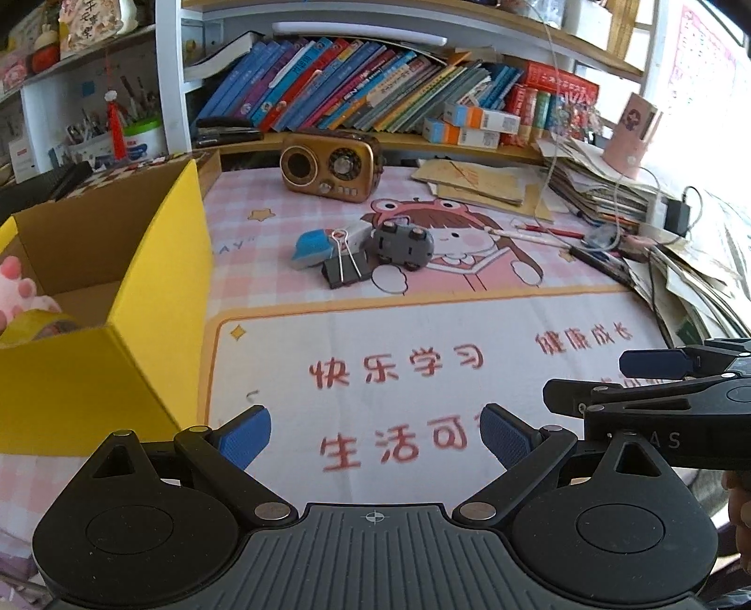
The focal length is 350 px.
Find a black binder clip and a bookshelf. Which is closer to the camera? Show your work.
Black binder clip: pixel (342, 270), depth ≈ 32.2 cm
Bookshelf: pixel (408, 142), depth ≈ 58.1 cm
Compare the depths: 32.2 < 58.1
Closer: black binder clip
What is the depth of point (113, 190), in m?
0.241
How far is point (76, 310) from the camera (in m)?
0.270
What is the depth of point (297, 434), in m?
0.217
